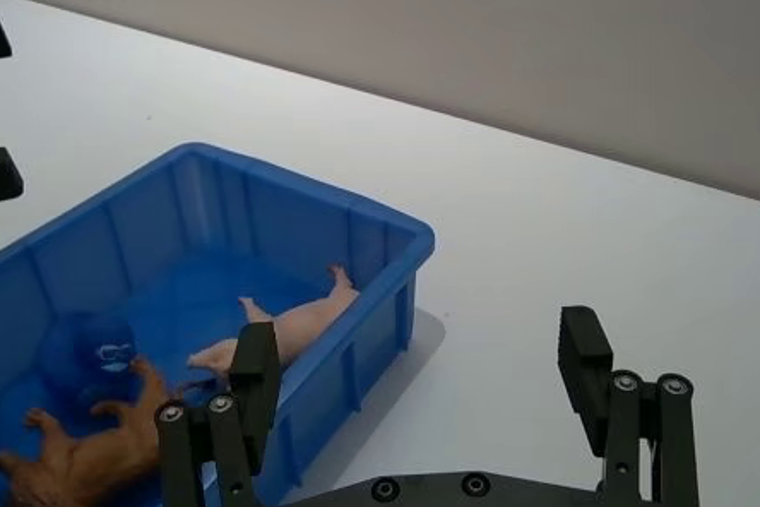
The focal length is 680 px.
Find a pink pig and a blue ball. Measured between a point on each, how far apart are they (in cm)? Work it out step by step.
Pink pig: at (302, 324), depth ≈ 34.4 cm
Blue ball: at (88, 350), depth ≈ 32.3 cm
Difference across the image ≈ 10.1 cm
Depth difference = 34.4 − 32.3 = 2.1 cm
Distance = √(difference across the image² + depth difference²) = √(10.1² + 2.1²) = 10.3 cm
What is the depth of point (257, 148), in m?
0.549
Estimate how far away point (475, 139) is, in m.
0.561
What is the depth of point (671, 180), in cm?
50.8
